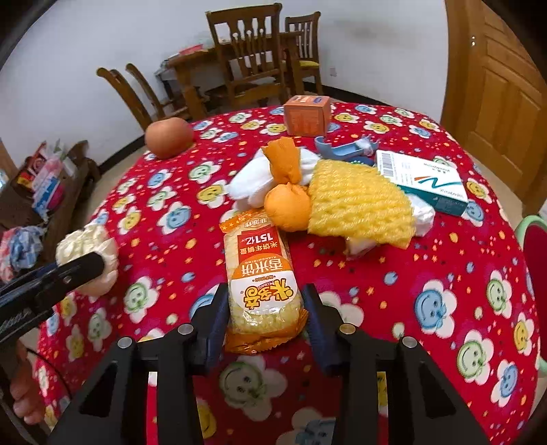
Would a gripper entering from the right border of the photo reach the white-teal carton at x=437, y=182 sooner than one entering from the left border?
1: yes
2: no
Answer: 1
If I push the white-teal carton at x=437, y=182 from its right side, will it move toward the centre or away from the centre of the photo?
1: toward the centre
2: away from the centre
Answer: 1
